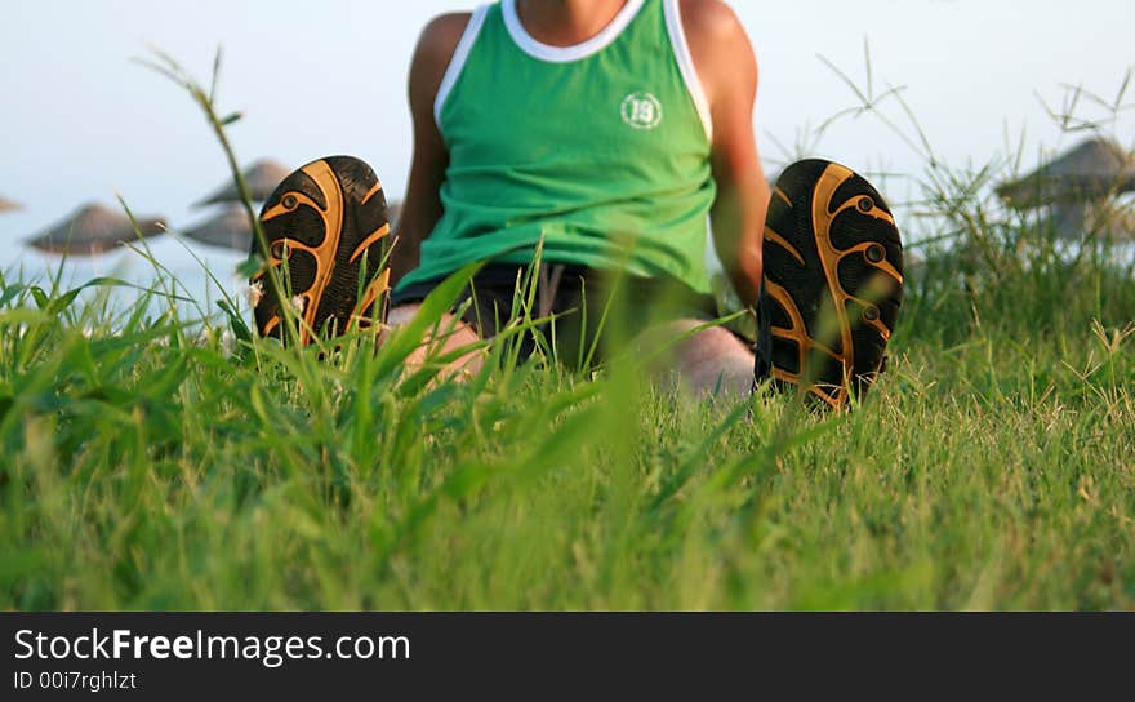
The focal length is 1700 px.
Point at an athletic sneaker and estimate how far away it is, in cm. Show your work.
Pixel: (828, 284)
Edge pixels: (823, 403), (831, 163)
Size in pixels = sqrt((831 - 823)^2 + (403 - 163)^2) = 240 px
Physical size ≈ 27.8 cm
Distance = focal length * physical size / size in pixels = 1700 * 27.8 / 240 = 196.9 cm
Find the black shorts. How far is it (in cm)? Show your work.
Pixel: (572, 302)
Edge pixels: (391, 297), (716, 307)
Size in pixels = sqrt((716 - 391)^2 + (307 - 297)^2) = 325 px
Physical size ≈ 44.6 cm
Distance = focal length * physical size / size in pixels = 1700 * 44.6 / 325 = 233.3 cm
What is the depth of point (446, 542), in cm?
138.0
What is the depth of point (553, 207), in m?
2.373
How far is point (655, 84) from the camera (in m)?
2.419
